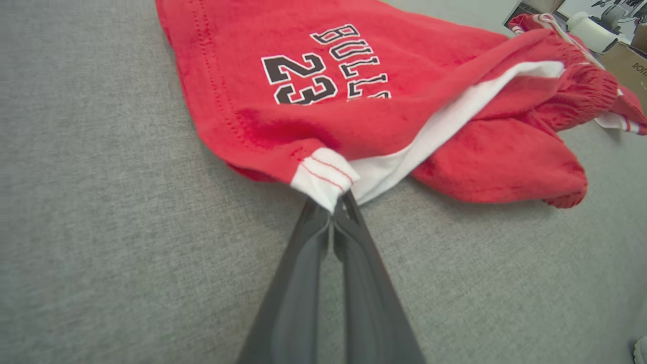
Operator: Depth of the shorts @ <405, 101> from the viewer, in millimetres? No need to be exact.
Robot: 111
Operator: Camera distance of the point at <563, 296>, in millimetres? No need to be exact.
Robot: 137
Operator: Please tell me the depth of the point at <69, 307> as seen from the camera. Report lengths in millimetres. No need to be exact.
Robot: 73
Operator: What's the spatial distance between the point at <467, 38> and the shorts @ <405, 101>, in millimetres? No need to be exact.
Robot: 116
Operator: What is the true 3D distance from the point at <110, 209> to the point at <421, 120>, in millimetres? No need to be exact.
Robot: 133
